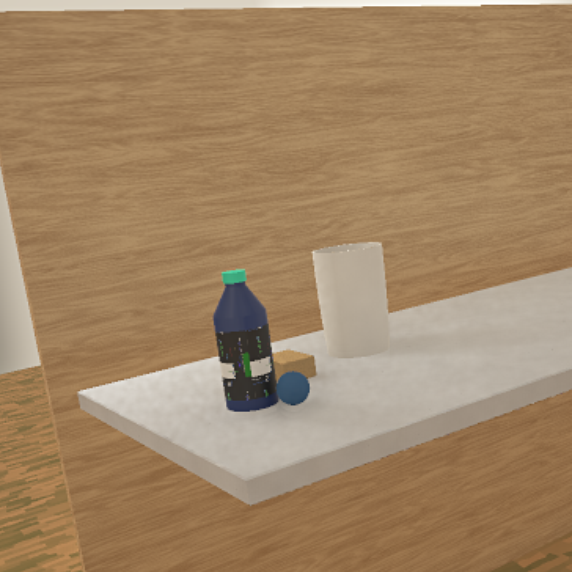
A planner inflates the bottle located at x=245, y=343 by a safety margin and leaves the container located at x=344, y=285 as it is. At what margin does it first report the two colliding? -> 19.4 cm
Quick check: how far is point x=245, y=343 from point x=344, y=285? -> 25.8 cm
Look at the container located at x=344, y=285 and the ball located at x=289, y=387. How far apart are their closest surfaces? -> 21.0 cm
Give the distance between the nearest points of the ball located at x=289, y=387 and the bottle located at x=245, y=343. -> 0.7 cm
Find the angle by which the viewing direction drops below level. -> 8°
